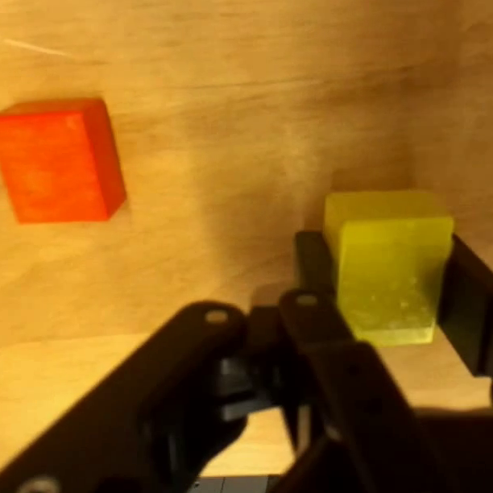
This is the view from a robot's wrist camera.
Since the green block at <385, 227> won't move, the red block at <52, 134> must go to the right in the image to meet it.
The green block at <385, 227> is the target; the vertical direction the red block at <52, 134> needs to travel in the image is down.
